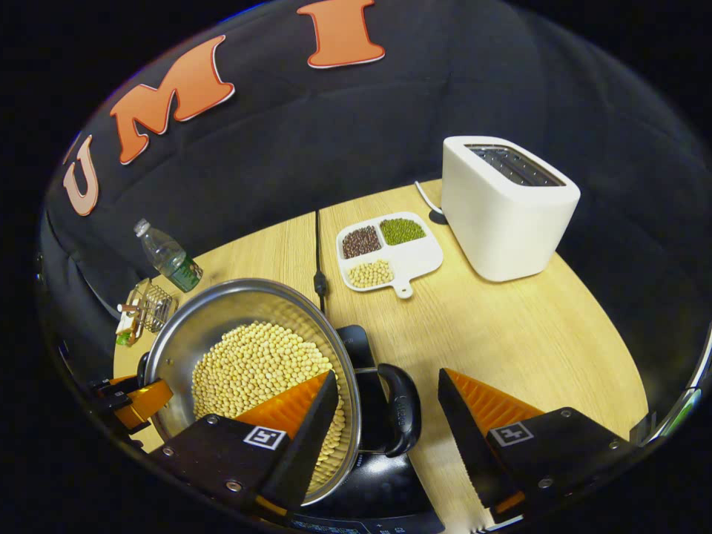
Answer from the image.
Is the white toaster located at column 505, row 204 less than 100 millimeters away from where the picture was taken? No
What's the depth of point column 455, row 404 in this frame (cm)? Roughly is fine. 10 centimeters
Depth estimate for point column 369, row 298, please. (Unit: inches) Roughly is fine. 12 inches
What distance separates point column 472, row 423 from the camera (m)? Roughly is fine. 0.07 meters
